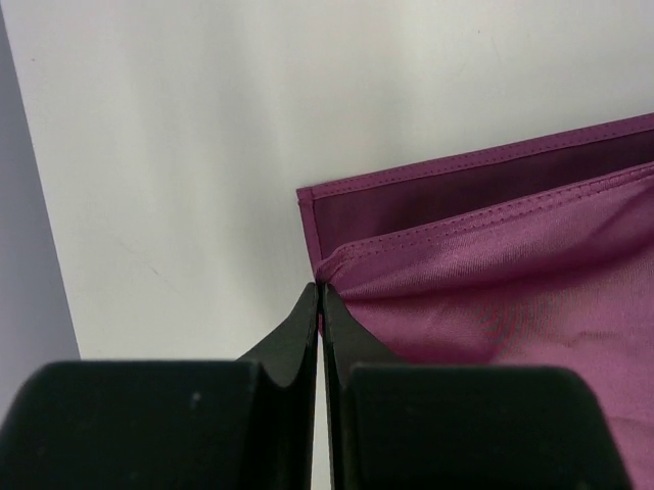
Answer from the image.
How far from the camera would you say the point at 464,91 is, in millimetres? 195 millimetres
Estimate the distance from the camera to the point at 314,212. Measure in millimetres. 223 millimetres
please estimate depth for the point at 419,187
Measure in millimetres. 206 millimetres
